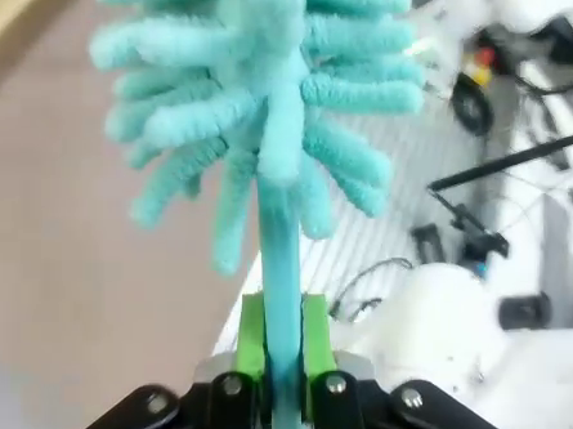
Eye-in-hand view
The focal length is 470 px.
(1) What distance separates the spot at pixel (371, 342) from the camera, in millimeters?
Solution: 550
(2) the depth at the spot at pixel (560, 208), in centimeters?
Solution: 115.5
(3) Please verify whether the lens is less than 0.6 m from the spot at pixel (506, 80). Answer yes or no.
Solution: no
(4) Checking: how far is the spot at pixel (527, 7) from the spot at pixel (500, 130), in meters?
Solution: 0.448
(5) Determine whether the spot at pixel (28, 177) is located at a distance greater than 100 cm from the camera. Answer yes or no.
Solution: no
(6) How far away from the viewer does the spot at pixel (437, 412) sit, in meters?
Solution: 0.093
